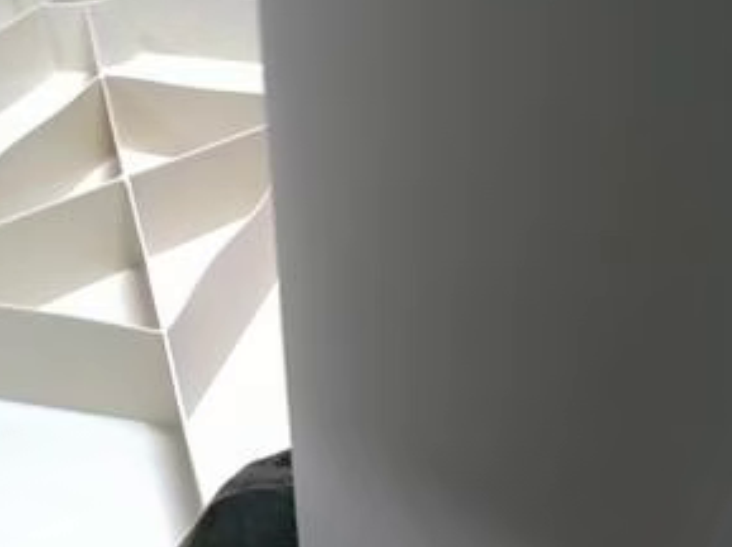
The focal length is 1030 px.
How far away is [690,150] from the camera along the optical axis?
0.162 ft

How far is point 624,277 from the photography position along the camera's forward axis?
0.052 m

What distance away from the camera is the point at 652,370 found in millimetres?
54

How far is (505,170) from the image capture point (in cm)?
5.2

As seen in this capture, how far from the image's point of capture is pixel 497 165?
52mm

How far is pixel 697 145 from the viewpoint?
0.162 ft

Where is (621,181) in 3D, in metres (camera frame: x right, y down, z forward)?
(0.013, -0.005, 0.051)

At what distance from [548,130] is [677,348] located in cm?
1.3

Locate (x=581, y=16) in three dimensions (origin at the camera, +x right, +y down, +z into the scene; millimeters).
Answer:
(10, -12, 48)

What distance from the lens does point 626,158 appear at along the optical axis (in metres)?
0.050

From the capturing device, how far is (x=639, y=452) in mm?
56

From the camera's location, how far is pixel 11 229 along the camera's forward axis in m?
0.302

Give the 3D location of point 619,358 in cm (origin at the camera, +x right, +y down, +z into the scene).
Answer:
(1.4, 0.5, 5.4)
